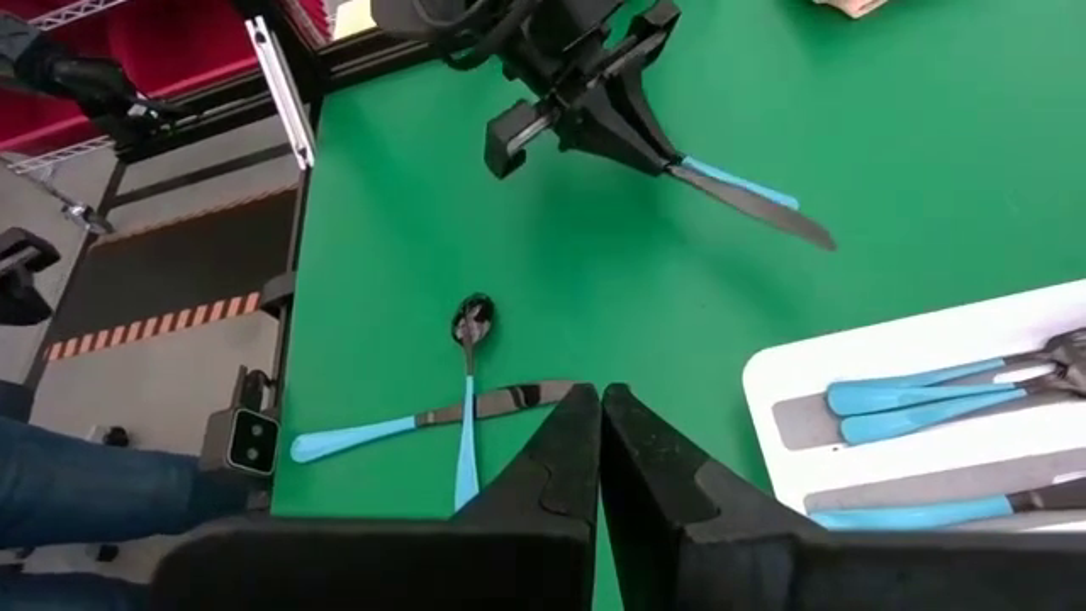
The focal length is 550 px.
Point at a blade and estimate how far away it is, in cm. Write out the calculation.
Pixel: (749, 202)
Opposite edges: (669, 167), (831, 240)
Size in the image = sqrt((831 - 669)^2 + (240 - 167)^2) = 178 px
Real size ≈ 12.0 cm
Depth = focal length * real size / size in the image = 550 * 12.0 / 178 = 37.1 cm
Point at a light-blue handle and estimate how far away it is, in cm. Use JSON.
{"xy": [873, 426], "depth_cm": 31.8}
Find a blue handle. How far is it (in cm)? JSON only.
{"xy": [314, 443], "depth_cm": 41.7}
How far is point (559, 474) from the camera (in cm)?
6.7
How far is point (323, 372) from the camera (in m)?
0.451
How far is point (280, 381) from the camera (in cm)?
46.0
